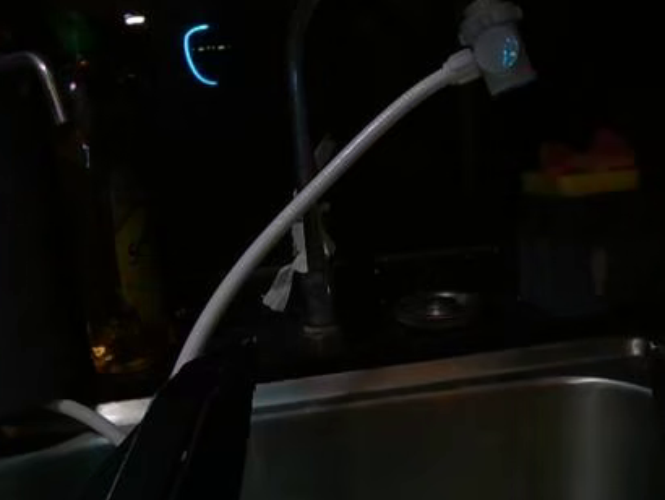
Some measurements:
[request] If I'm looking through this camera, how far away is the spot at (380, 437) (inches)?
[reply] 18.4 inches
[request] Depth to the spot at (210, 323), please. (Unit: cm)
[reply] 38.5 centimeters
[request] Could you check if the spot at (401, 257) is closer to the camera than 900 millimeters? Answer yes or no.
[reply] yes
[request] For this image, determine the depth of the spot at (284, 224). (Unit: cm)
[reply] 40.8 centimeters
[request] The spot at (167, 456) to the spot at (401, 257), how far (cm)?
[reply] 51.0 centimeters
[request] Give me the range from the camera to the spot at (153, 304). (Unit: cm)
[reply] 51.6 centimeters
